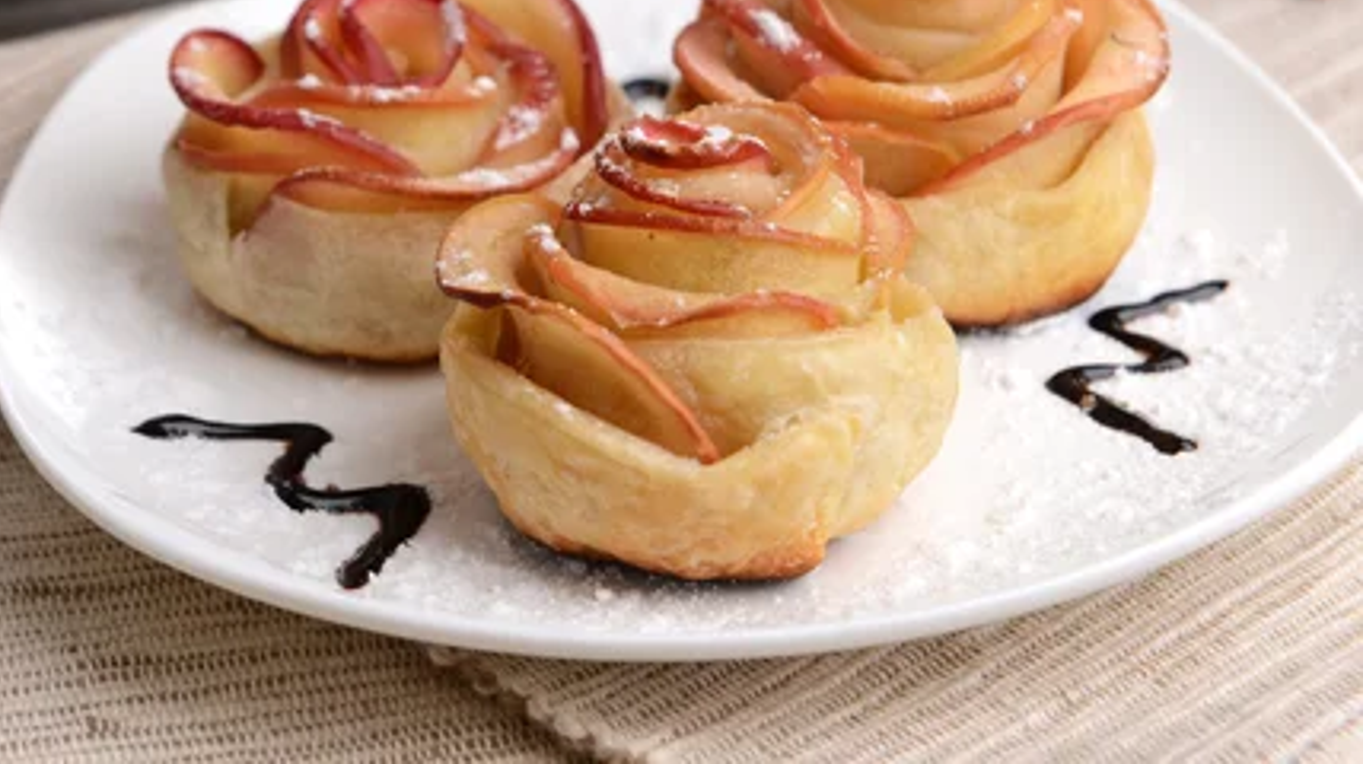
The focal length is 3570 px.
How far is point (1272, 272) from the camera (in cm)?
49.5
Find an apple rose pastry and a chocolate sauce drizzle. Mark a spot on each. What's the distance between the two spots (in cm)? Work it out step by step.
Apple rose pastry: at (695, 348), depth ≈ 43.8 cm
Chocolate sauce drizzle: at (304, 495), depth ≈ 46.2 cm
Offset in the image plane ≈ 5.3 cm
Depth offset = 46.2 - 43.8 = 2.4 cm
Straight-line distance = sqrt(offset in the image plane^2 + depth offset^2) = sqrt(5.3^2 + 2.4^2) = 5.8 cm
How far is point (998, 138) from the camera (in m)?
0.490
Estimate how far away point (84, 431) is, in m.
0.473
